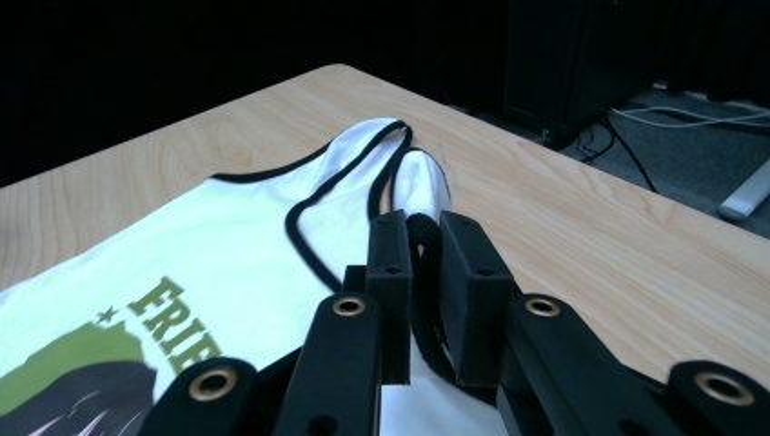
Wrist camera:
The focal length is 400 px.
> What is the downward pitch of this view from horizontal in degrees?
41
